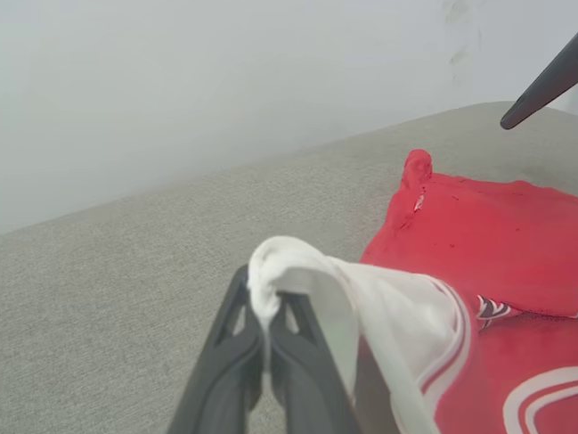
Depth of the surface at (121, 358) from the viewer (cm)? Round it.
26

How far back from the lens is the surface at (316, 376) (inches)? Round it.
3

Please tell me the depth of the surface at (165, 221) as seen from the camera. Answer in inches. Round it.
16

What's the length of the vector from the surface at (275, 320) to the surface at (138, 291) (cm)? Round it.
26

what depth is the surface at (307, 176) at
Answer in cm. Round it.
47

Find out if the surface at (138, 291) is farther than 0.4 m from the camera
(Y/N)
N.

